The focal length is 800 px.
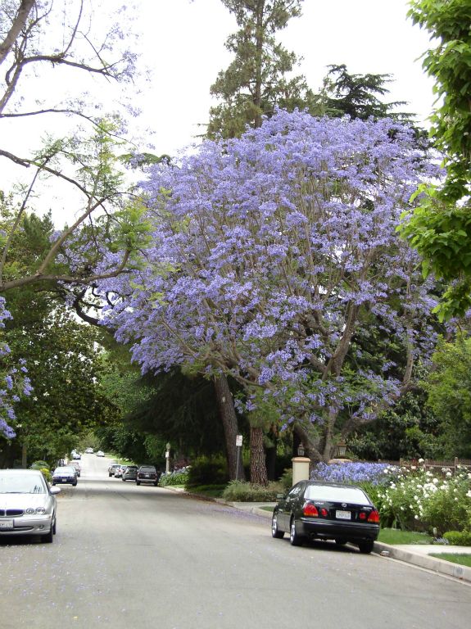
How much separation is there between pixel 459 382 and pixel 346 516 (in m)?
8.00

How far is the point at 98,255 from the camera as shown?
2088 centimetres

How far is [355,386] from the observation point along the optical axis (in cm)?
2738

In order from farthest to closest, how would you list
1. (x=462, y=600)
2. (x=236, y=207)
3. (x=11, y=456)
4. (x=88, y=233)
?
(x=11, y=456), (x=236, y=207), (x=88, y=233), (x=462, y=600)

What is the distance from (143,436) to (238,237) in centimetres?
4999

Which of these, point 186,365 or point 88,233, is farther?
point 186,365

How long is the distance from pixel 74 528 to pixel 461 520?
910 centimetres

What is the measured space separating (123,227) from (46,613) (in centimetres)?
910

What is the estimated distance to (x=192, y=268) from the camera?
2734cm

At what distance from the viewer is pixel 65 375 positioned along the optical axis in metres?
41.3

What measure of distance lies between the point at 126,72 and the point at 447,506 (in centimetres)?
1181

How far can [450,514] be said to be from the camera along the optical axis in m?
17.5

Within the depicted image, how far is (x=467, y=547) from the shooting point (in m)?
16.4

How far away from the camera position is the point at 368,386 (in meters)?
27.2

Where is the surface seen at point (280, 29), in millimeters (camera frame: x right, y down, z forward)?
(2036, -12903, 36156)

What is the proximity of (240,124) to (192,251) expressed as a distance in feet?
30.6

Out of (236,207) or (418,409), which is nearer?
(236,207)

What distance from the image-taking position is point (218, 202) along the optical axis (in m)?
27.5

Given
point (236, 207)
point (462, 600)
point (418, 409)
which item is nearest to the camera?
point (462, 600)

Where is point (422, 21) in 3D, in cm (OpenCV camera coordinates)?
(236, -371, 1012)

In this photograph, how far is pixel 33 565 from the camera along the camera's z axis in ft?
39.7

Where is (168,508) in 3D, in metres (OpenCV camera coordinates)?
(-2.52, 7.26, 29.98)
